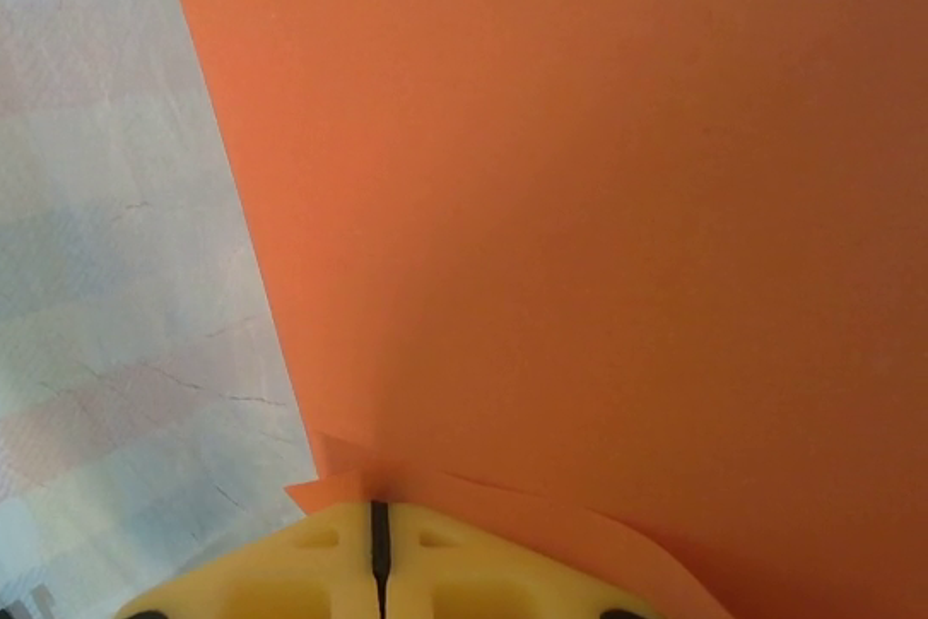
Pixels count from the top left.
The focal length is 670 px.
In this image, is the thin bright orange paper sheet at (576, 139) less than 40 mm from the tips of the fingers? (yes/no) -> No.
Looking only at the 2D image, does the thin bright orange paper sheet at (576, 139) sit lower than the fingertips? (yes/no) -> No.
